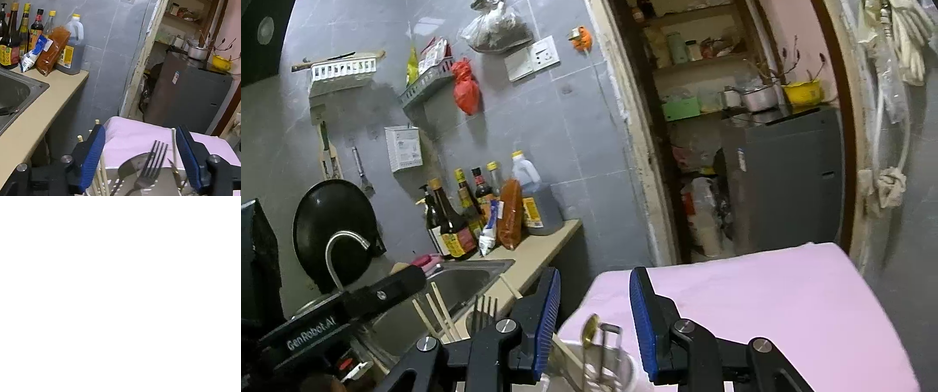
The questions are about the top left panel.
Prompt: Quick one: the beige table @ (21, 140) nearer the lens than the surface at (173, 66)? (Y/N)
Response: Y

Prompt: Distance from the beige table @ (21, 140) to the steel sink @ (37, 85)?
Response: Approx. 25.2 centimetres

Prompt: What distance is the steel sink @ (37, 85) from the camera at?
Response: Approx. 50.7 centimetres

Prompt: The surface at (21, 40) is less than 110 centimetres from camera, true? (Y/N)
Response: Y

